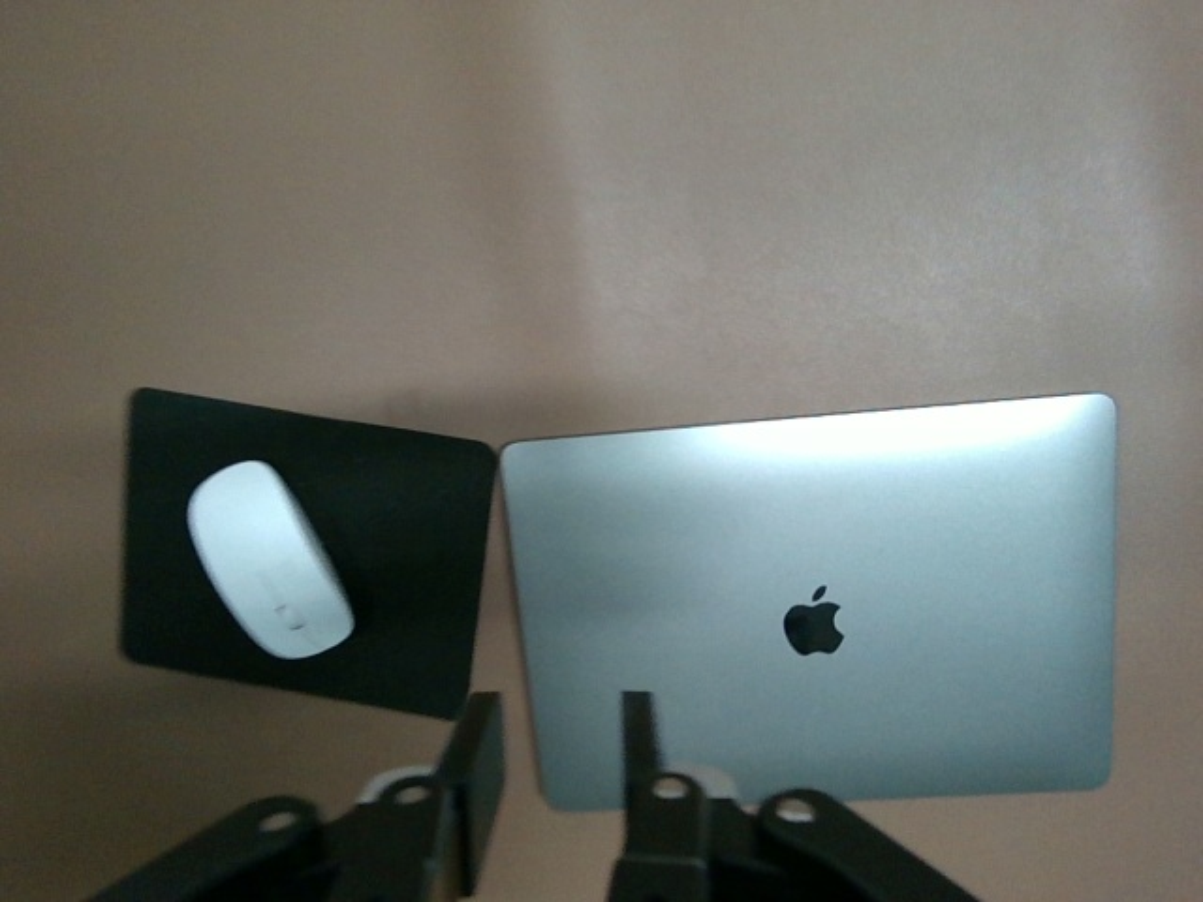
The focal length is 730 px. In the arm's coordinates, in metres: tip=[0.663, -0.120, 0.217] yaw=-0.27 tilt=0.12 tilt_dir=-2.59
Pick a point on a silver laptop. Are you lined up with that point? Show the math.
Silver laptop: at (858, 606)
Spot straight below the gripper: (623, 504)
Gap right in the image ~ 0.122 m
Gap up in the image ~ -0.053 m
Image right, in the arm's axes = (cos(yaw), sin(yaw)) = (cos(-0.27), sin(-0.27)) = (0.964, -0.267)
Image up, in the arm's axes = (-sin(yaw), cos(yaw)) = (0.267, 0.964)
Move = gap right * image right + gap up * image up = 0.122 * (0.964, -0.267) + (-0.053) * (0.267, 0.964) = (0.103, -0.084) m
Target = tip + move = (0.663, -0.120) + (0.103, -0.084) = (0.766, -0.204) m
Length of the move = sqrt(0.103**2 + (-0.084)**2) = 0.133 m
Lined up (within 0.02 m)? 0.133 >= 0.02, so no
